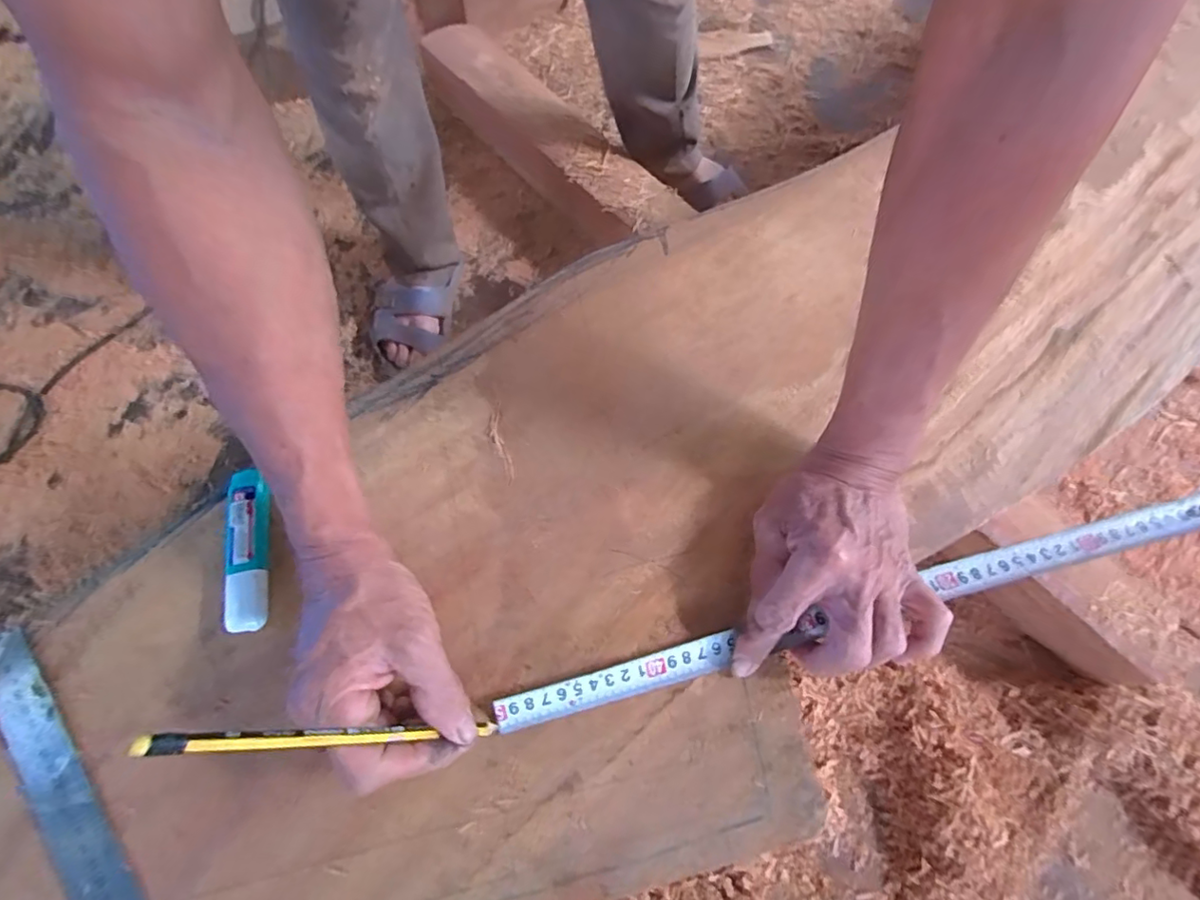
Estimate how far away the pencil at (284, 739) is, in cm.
27.0
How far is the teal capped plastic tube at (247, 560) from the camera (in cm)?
36.4
